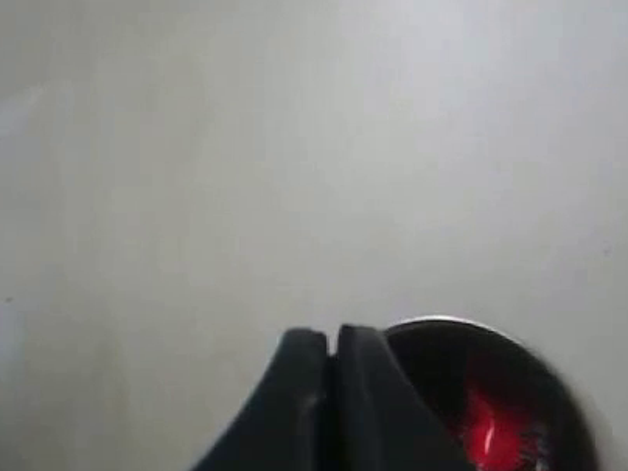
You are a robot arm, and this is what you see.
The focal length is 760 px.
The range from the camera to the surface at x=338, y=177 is 28.9 cm.
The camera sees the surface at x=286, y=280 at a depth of 28.3 cm.
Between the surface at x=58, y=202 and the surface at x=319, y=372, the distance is 26.1 cm.
